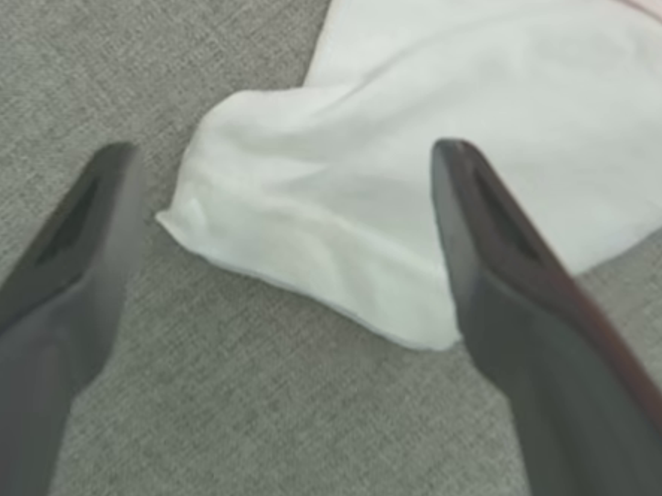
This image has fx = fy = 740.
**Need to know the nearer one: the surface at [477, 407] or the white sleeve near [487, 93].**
The white sleeve near [487, 93]

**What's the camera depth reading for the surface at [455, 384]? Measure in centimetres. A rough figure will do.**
18 centimeters

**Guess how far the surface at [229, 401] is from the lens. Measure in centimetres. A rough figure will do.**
17 centimeters

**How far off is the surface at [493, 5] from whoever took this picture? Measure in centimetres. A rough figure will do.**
15 centimeters

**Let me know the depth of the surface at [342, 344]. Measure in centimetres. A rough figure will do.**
17 centimeters

